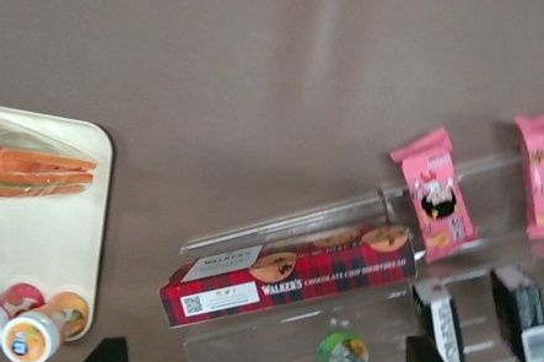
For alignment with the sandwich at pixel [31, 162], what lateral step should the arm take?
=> left: 27.0cm
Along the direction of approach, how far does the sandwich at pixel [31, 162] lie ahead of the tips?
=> 33.5cm
